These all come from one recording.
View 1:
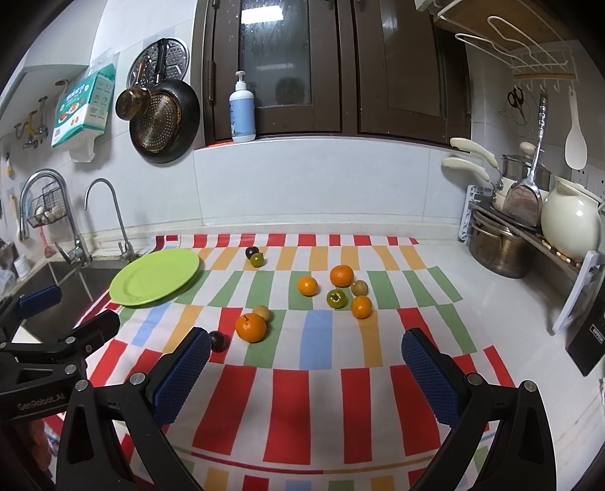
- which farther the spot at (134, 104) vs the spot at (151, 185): spot at (151, 185)
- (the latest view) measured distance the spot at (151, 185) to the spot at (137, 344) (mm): 461
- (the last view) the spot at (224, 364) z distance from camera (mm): 260
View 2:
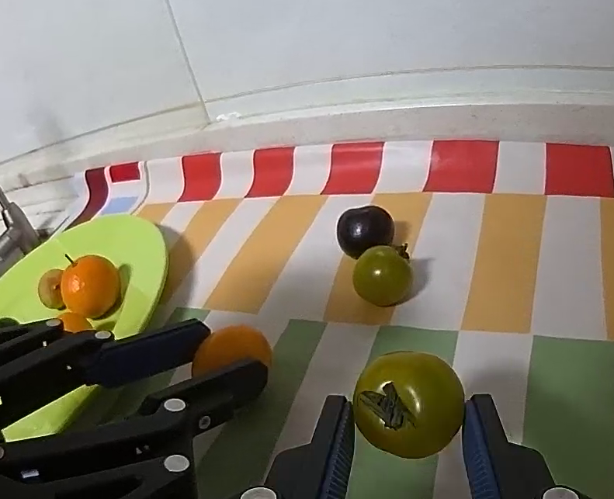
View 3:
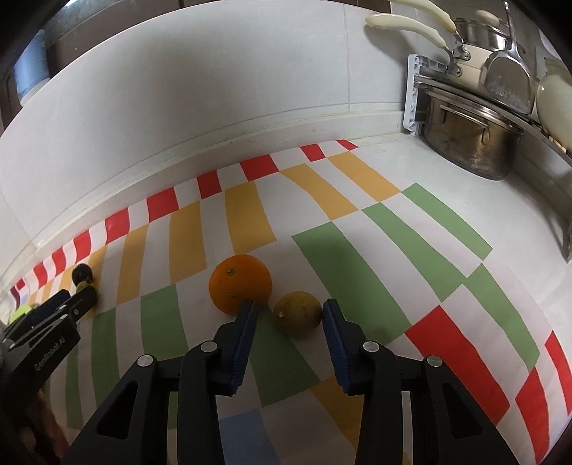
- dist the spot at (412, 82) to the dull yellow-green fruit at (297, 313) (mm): 411
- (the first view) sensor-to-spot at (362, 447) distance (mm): 165
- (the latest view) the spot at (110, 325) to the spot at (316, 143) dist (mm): 339
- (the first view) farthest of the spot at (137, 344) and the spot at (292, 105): spot at (292, 105)
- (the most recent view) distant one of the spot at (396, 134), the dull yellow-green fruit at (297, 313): spot at (396, 134)
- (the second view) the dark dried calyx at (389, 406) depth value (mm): 109
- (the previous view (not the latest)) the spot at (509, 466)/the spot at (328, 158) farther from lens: spot at (328, 158)
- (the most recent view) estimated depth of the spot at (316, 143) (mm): 298
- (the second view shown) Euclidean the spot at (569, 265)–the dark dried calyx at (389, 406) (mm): 150
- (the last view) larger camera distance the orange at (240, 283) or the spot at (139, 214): spot at (139, 214)
